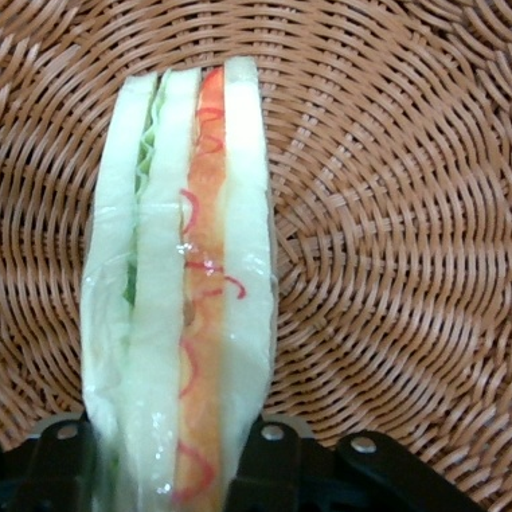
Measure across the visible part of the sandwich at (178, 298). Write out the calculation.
Actual size ≈ 5.0 cm
Endpoints: (81, 298), (274, 298)
Size in the image = 274 - 81 = 193 px
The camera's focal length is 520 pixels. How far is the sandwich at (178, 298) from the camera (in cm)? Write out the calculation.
Distance from the camera = focal length · actual size / size in the image = 520 · 5.0 / 193 = 13.5 cm
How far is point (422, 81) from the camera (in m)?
0.196
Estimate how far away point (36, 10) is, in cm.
18.5
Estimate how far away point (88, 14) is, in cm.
19.8
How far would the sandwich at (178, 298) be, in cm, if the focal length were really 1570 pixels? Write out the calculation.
Distance from the camera = focal length · actual size / size in the image = 1570 · 5.0 / 193 = 40.7 cm
